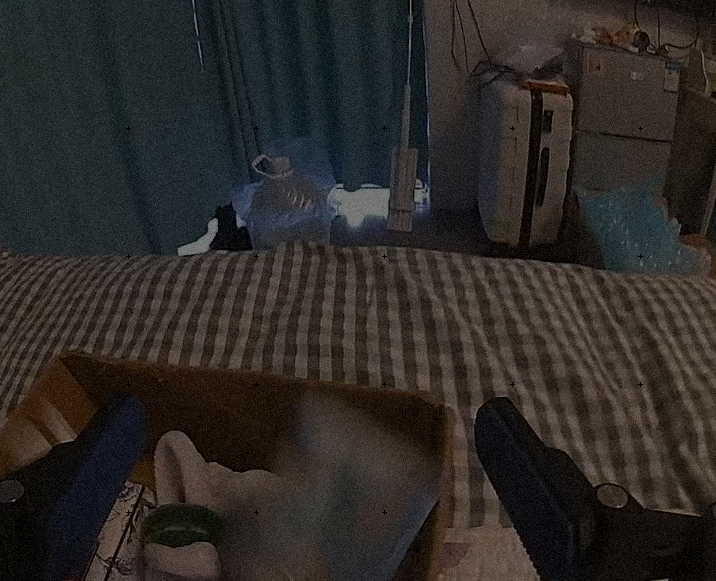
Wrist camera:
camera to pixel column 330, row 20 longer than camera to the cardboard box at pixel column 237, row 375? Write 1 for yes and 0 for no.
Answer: 1
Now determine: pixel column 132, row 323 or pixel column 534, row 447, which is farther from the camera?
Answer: pixel column 132, row 323
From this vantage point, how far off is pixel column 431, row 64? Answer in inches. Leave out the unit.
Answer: 65.6
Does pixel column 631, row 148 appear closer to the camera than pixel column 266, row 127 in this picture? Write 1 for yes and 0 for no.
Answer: 1
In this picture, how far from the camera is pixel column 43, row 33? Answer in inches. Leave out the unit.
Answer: 33.8
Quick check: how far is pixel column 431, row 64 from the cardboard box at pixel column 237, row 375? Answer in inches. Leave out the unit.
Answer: 69.9
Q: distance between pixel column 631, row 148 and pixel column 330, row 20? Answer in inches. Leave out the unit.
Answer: 50.0
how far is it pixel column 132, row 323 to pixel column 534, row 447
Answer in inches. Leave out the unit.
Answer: 15.2
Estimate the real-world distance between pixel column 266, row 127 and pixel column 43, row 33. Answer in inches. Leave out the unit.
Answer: 46.1
